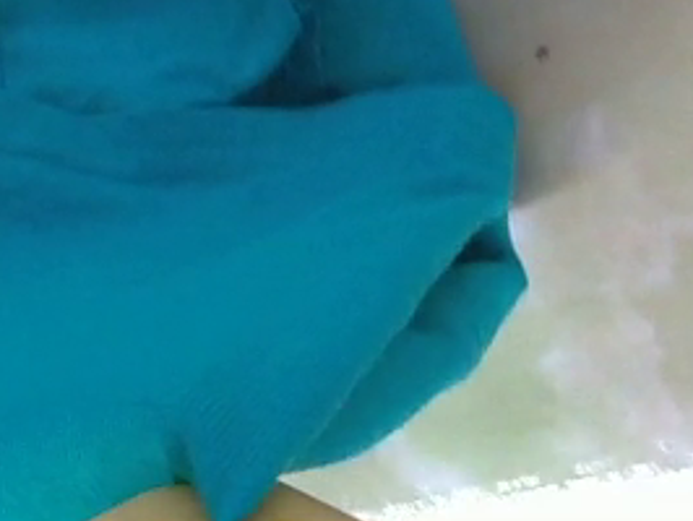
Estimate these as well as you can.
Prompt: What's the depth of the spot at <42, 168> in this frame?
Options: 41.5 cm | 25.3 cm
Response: 25.3 cm

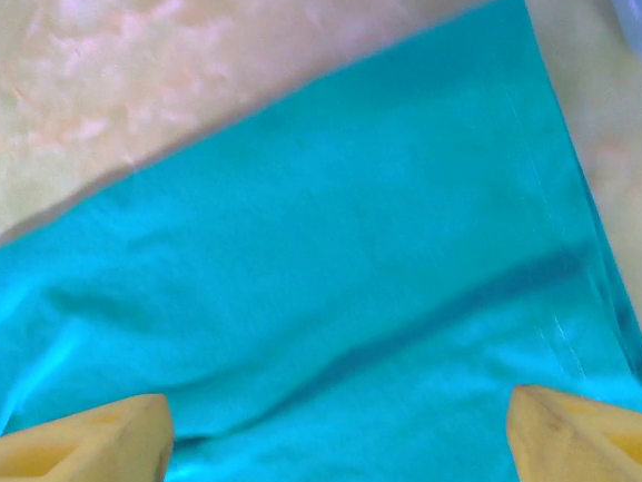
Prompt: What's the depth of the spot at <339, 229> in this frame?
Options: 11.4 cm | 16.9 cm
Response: 16.9 cm

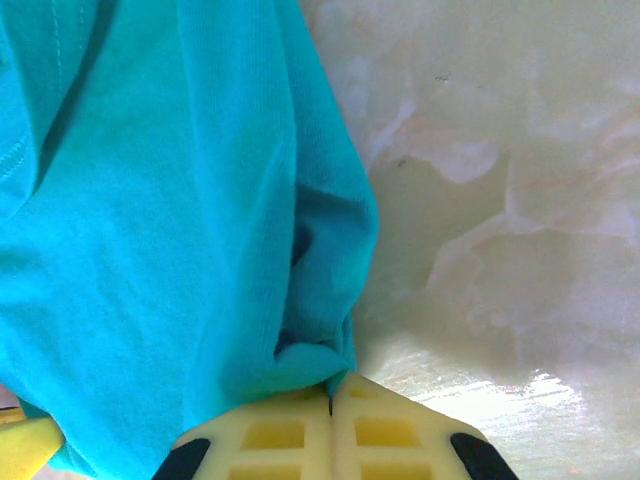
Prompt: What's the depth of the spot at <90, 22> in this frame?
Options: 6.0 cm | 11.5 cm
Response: 11.5 cm

